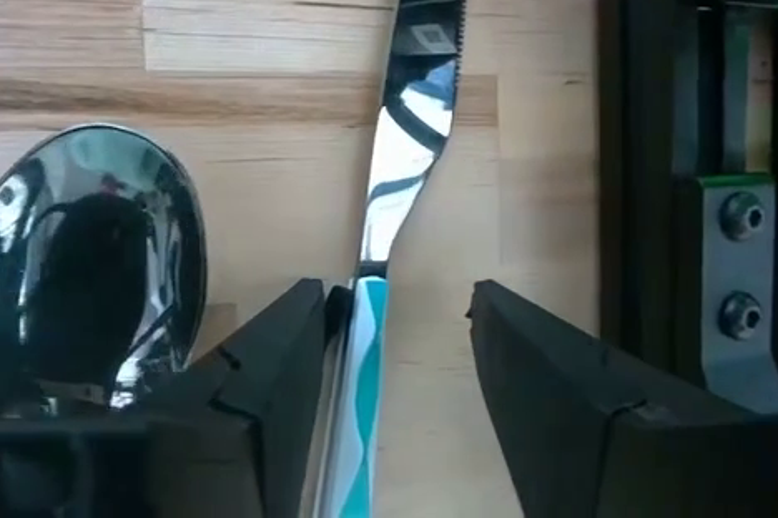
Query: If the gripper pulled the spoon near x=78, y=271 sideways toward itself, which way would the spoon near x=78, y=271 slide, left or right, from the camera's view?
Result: Right.
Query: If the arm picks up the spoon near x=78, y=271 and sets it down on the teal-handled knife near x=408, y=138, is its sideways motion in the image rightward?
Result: Yes.
